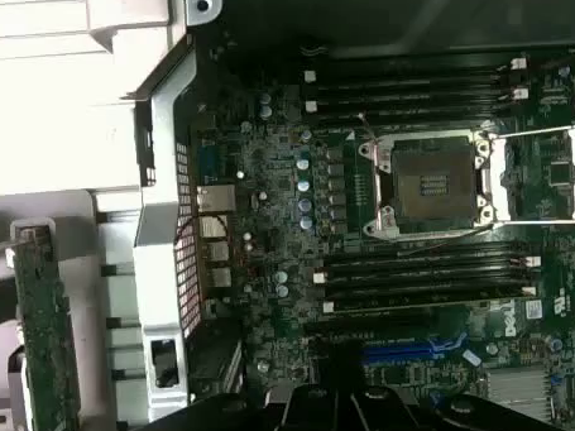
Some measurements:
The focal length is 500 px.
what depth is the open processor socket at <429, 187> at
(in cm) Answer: about 34.8 centimeters
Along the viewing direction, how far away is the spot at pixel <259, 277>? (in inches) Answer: about 13.9 inches
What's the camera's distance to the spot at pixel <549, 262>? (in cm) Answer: about 35.0 centimeters
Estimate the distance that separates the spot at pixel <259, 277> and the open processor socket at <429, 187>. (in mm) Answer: about 135 millimeters
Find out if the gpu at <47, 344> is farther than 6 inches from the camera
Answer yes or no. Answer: yes
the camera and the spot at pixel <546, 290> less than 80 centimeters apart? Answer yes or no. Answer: yes
